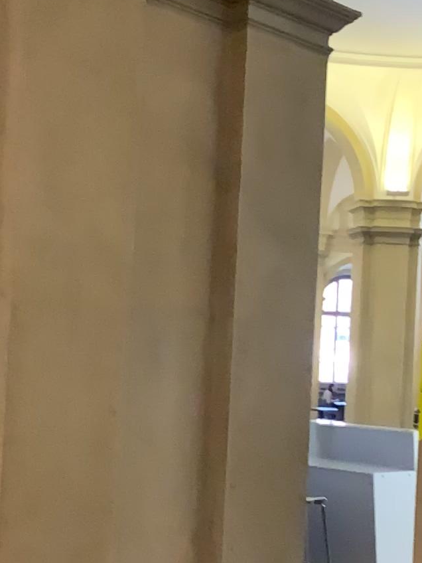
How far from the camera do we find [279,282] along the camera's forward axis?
461 centimetres

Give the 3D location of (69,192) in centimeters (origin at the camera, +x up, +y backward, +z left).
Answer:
(31, -385, 50)

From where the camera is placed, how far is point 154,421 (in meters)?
4.27

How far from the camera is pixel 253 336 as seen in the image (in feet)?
14.9

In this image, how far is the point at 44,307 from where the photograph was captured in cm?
380

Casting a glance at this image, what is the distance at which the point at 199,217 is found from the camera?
4504mm

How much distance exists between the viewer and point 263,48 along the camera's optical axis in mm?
4605

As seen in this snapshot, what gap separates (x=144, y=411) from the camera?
4216 mm

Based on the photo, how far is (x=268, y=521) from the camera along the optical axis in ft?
15.0

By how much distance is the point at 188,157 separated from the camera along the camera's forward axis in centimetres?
445
